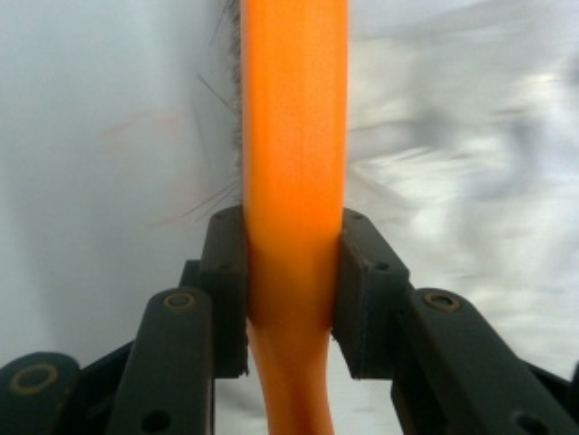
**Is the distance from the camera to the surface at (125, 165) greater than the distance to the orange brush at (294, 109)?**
yep

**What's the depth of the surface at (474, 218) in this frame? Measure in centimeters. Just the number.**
17.0

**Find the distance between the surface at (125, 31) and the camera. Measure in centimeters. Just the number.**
15.1

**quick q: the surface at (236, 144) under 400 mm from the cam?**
yep

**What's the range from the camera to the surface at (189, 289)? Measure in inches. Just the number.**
2.9

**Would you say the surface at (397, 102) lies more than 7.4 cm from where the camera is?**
yep

